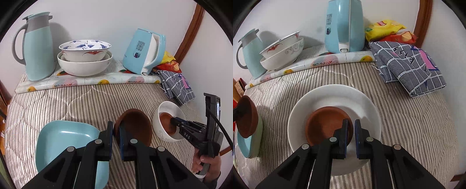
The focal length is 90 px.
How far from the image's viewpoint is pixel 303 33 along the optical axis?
0.908 feet

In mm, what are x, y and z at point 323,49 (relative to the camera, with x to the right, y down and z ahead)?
(-111, -199, 309)

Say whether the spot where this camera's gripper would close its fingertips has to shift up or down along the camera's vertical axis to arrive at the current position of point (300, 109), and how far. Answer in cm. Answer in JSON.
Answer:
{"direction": "up", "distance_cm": 2.1}

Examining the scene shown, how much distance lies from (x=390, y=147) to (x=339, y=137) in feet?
0.17

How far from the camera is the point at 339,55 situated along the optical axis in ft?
0.75

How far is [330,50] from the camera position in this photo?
0.874ft

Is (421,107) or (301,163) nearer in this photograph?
(301,163)

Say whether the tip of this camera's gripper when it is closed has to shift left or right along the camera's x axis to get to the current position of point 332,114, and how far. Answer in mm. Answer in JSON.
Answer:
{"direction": "left", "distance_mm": 28}

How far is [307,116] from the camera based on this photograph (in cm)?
12.6

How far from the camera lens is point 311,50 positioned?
0.32 m

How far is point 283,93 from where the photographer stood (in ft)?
0.64

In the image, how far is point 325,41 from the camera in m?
0.26

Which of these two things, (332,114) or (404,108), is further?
(404,108)

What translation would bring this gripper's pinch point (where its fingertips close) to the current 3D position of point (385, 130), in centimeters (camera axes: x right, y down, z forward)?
(6.5, 2.3, 2.4)

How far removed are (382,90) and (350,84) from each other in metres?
0.08

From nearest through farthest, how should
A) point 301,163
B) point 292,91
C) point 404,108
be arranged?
point 301,163 → point 404,108 → point 292,91

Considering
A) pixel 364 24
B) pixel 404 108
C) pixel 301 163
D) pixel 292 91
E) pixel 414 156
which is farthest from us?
pixel 364 24

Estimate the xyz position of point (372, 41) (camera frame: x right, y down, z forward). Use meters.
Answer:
(0.080, -0.223, 0.285)

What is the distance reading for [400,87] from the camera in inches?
8.30

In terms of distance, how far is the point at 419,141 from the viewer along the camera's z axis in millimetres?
136

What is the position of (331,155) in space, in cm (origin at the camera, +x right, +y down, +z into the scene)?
(-1.6, 4.6, 6.1)

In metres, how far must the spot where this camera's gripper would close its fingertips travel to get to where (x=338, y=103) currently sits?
0.04

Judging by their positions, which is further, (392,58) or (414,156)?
(392,58)

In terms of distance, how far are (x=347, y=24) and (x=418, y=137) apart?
11.64 inches

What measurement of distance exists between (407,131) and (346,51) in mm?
265

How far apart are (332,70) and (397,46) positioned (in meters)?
0.21

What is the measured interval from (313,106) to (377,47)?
0.21 metres
